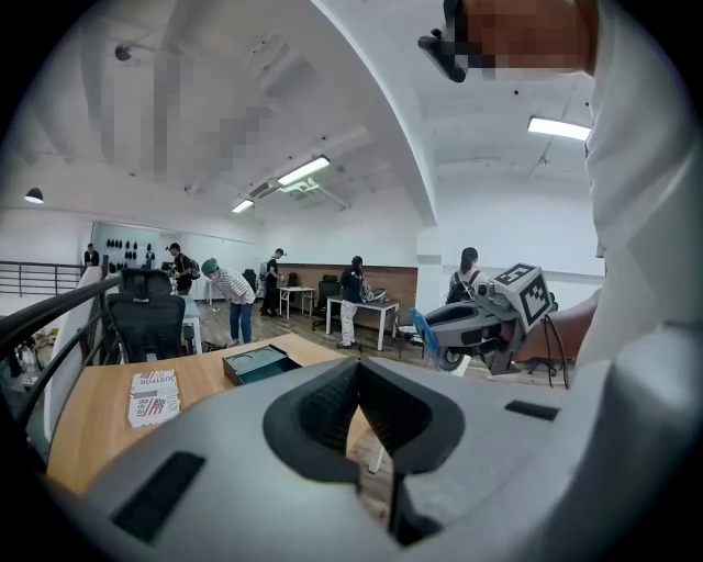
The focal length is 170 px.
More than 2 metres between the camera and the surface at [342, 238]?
Yes.
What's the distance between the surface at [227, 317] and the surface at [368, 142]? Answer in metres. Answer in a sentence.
The straight-line distance between the surface at [227, 317] and the surface at [368, 142] is 4.65 metres.
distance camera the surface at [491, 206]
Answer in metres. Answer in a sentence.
The estimated depth of the surface at [491, 206] from the camera is 2.19 metres.
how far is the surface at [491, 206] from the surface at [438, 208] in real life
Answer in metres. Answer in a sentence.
The Euclidean distance from the surface at [438, 208] to the surface at [491, 206] measures 0.93 metres.
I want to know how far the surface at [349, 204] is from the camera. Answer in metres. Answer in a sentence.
By my estimate, the surface at [349, 204] is 3.76 metres from the camera.
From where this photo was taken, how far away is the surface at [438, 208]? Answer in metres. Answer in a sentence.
Seen from the camera, the surface at [438, 208] lies at a depth of 2.67 metres.
